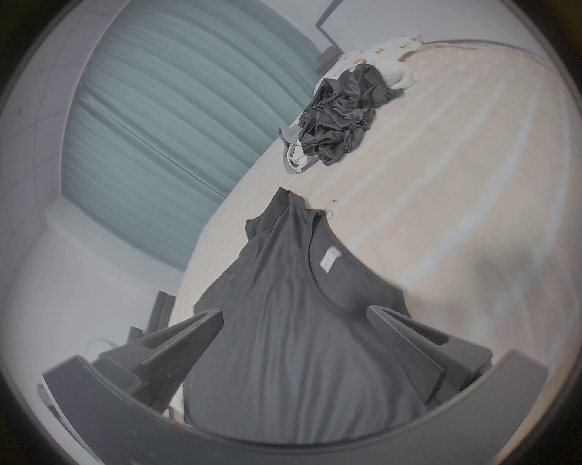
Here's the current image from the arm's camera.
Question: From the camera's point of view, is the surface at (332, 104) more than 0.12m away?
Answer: yes

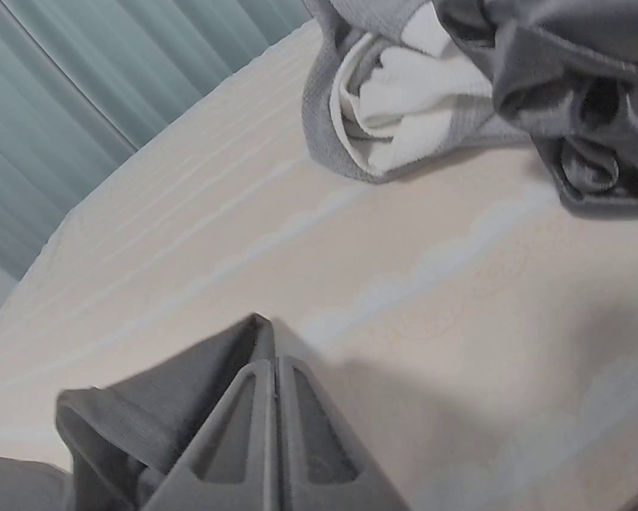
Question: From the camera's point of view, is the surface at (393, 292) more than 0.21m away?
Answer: no

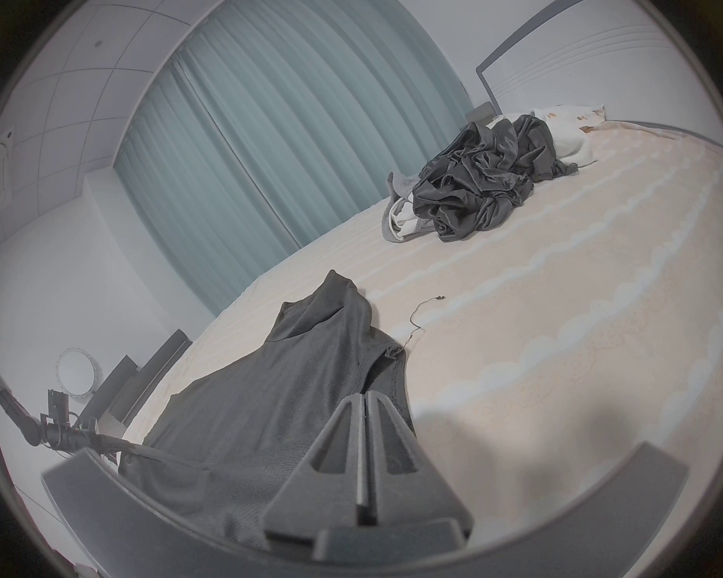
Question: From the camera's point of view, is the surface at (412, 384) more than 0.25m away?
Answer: no

